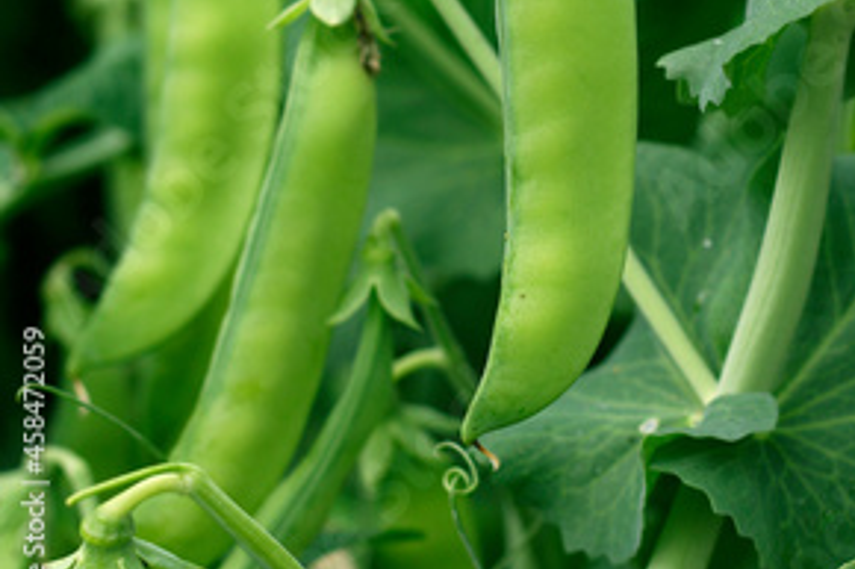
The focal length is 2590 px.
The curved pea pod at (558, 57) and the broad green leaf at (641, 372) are 0.068 m apart.
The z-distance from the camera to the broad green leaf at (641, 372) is 0.331 m.
